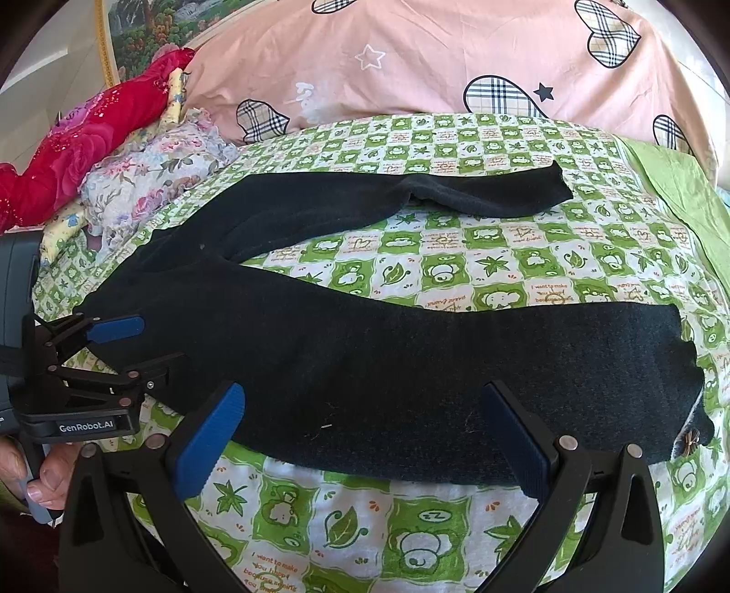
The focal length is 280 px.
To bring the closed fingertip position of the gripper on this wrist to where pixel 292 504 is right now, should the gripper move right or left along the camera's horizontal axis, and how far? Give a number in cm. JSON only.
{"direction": "left", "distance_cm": 4.0}

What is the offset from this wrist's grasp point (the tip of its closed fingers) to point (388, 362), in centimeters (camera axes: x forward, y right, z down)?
(3.8, 1.5, 0.1)

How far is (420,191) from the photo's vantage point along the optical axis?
0.276 metres

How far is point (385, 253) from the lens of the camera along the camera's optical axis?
0.840 feet

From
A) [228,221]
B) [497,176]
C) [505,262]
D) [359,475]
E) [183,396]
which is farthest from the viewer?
[228,221]

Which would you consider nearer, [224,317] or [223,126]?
[224,317]

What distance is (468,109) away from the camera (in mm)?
446

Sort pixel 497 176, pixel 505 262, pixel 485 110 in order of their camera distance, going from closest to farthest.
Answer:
pixel 505 262
pixel 497 176
pixel 485 110

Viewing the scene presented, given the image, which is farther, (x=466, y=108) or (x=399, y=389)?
(x=466, y=108)

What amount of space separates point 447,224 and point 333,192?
0.161 metres

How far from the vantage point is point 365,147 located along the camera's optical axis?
44.1cm

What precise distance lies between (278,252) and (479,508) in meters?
0.293

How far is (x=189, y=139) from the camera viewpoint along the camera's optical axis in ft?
1.814

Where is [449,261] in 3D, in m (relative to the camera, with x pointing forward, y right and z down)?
(0.229, 0.074, -0.034)

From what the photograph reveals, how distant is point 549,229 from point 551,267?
0.226 ft

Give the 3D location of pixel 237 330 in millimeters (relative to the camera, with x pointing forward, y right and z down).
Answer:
(214, -103, 25)

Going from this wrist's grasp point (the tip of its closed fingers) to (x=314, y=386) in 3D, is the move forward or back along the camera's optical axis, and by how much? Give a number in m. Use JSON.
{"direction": "forward", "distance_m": 0.038}

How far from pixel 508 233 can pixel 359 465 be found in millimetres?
235

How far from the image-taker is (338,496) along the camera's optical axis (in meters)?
0.122

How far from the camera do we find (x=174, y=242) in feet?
1.029

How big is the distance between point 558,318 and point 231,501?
0.762 feet

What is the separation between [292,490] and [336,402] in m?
0.061

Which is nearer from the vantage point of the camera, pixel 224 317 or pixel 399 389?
pixel 399 389

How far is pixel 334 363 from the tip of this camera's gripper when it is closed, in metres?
0.052

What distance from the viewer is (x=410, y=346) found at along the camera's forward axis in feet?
0.564

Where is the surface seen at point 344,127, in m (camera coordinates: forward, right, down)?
(0.498, -0.037, -0.357)

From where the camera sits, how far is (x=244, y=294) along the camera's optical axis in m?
0.241
